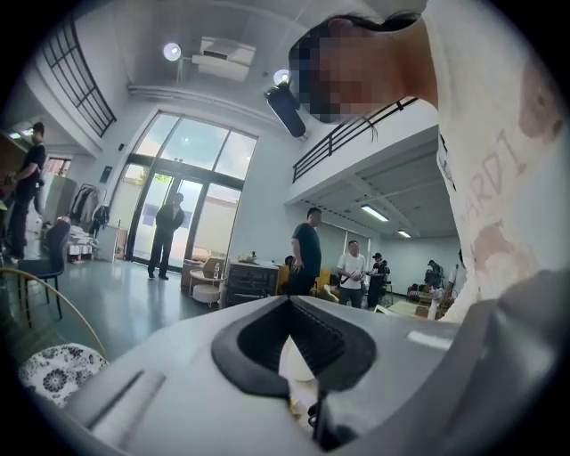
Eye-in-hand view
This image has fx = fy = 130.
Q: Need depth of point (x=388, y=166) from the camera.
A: 1.752 m
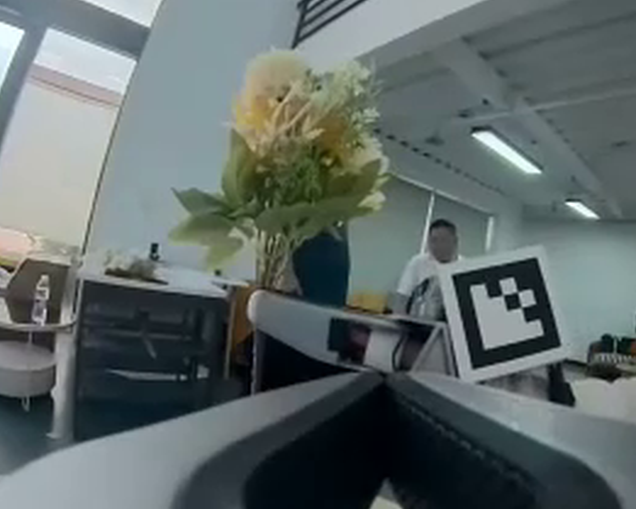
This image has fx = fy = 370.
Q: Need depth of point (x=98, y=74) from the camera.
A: 2.829 m
